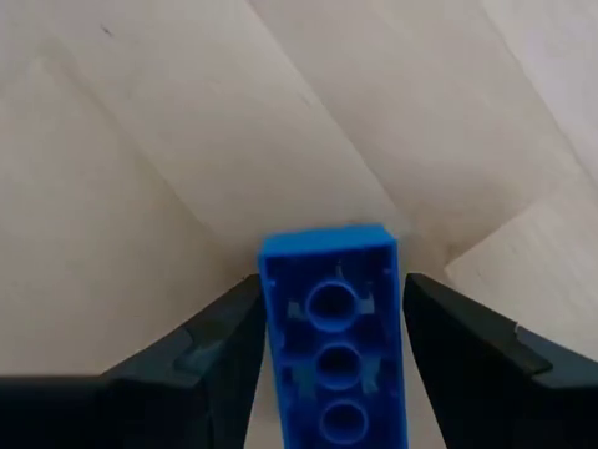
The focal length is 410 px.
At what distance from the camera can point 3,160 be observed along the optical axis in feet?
0.384

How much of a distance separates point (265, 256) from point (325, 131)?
0.128 ft

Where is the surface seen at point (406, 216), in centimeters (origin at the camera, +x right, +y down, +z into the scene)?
(3.1, -0.2, 11.6)

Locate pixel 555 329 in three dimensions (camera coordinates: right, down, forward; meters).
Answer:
(0.077, 0.032, 0.121)

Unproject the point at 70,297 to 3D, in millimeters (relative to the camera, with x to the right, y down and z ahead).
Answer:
(-71, 23, 125)

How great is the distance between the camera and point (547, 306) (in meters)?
0.119

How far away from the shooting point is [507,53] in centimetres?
10.6

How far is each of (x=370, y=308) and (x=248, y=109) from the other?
0.062 m

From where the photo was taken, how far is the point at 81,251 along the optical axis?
122mm

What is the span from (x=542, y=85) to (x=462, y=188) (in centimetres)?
3.4

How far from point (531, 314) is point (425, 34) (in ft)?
0.284

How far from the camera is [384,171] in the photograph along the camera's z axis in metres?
0.113

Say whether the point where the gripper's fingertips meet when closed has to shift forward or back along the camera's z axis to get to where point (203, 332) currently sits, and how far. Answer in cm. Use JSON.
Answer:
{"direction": "back", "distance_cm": 3.9}

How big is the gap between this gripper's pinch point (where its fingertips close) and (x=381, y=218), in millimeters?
25

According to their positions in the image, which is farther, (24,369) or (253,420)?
(24,369)

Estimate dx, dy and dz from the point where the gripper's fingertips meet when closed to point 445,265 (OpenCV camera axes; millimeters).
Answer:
(31, -7, 9)

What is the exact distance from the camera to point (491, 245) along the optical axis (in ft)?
0.381

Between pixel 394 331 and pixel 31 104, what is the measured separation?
116 millimetres

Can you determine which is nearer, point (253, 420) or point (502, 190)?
point (253, 420)

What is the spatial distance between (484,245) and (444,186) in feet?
0.069

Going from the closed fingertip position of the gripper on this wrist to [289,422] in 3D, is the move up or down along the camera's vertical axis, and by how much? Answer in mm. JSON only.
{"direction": "down", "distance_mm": 30}

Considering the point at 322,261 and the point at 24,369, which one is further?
the point at 24,369

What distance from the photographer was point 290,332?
0.327 ft

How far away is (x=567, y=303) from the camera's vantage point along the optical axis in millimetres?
119

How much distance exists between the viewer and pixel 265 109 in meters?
0.111

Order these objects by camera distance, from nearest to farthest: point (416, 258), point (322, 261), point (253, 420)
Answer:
1. point (253, 420)
2. point (322, 261)
3. point (416, 258)

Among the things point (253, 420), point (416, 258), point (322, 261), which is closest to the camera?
point (253, 420)
